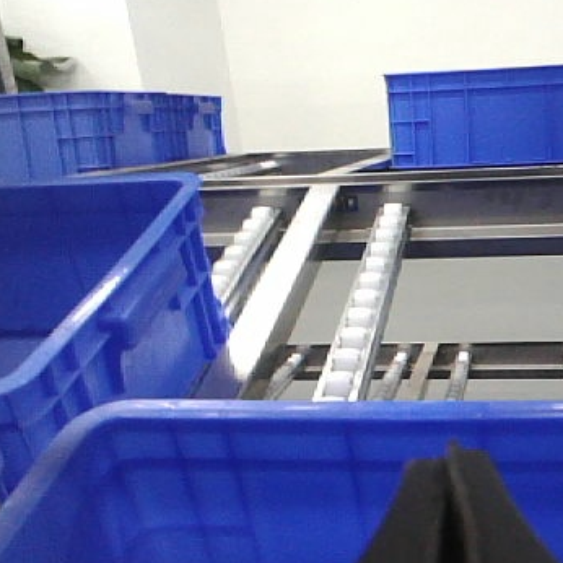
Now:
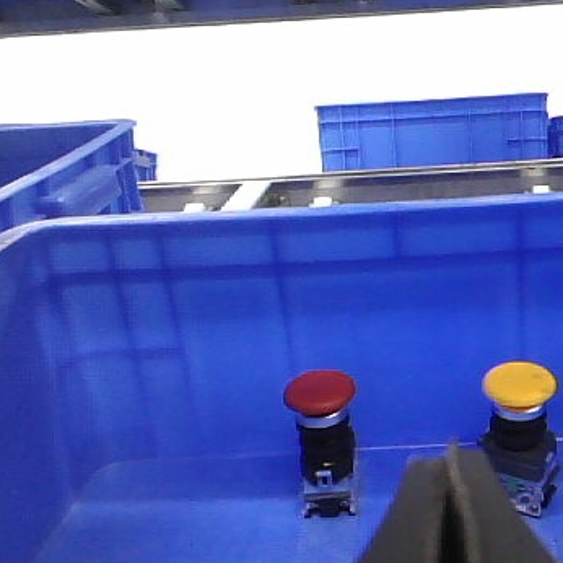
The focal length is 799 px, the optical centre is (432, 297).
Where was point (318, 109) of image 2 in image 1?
[387, 78]
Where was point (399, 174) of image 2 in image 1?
[474, 179]
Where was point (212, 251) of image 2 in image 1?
[283, 446]
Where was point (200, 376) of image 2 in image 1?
[271, 553]
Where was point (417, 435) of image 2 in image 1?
out of view
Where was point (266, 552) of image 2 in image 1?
out of view
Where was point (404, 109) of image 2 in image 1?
[478, 78]
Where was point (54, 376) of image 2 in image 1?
[122, 560]
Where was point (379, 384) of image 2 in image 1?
out of view
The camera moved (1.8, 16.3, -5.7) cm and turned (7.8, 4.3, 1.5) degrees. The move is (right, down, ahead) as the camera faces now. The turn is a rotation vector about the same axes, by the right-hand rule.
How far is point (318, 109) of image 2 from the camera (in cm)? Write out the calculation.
Match in image 1: (387, 78)
Lens distortion: small
Without the rotation = (387, 78) rotated by (-7.8, -4.3, -1.5) degrees = (324, 192)
Shift in y = 192 − 109 = 83 px
Pixels from centre = 192 − 297 = -105 px
Depth = (focal length × move down − pixels from centre × move ahead) / shift = (799 × 16.3 − (-105) × (-5.7)) / 83 = (13023.7 − 598.5) / 83 = 12425.2 / 83 = 149.7 cm
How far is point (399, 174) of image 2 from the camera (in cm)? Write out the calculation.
Match in image 1: (474, 179)
Lens distortion: small
Without the rotation = (474, 179) rotated by (-7.8, -4.3, -1.5) degrees = (412, 288)
Shift in y = 288 − 174 = 114 px
Pixels from centre = 288 − 297 = -9 px
Depth = (focal length × move down − pixels from centre × move ahead) / shift = (799 × 16.3 − (-9) × (-5.7)) / 114 = (13023.7 − 51.3) / 114 = 12972.4 / 114 = 113.8 cm
